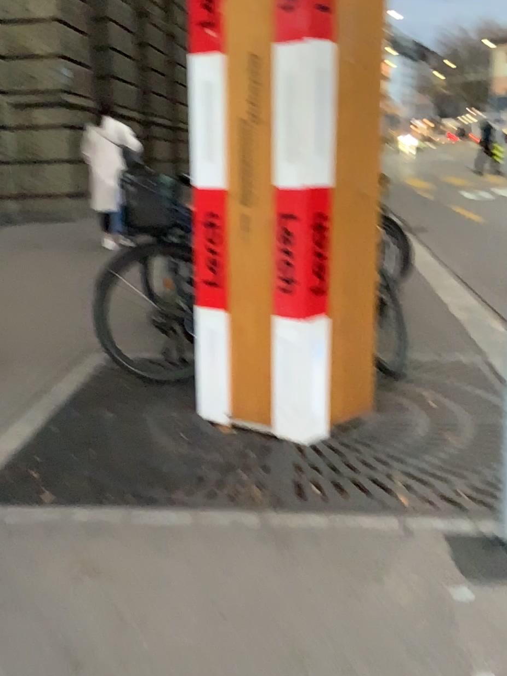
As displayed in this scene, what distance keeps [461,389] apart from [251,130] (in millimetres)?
1658

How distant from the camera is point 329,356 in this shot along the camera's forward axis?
3.43 meters

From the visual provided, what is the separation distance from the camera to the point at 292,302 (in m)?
3.44

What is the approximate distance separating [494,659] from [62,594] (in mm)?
1098

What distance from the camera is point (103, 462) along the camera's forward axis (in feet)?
10.8

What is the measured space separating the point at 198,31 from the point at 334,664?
249cm

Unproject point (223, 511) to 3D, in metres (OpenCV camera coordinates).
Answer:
(-0.10, 0.57, 2.81)

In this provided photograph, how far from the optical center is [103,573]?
2384 mm

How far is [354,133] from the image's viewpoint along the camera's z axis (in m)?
3.32

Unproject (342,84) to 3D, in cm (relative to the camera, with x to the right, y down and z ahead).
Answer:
(32, -92, 327)

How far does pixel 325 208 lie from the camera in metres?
3.31

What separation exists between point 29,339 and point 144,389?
0.99 metres

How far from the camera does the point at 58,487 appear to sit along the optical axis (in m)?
3.03

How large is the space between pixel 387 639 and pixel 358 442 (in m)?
1.48

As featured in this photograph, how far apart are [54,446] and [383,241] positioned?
222 centimetres

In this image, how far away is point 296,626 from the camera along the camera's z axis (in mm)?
2114

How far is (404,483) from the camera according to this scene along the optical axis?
3.06m

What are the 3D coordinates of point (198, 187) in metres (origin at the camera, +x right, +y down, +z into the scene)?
(-0.23, -0.62, 3.63)
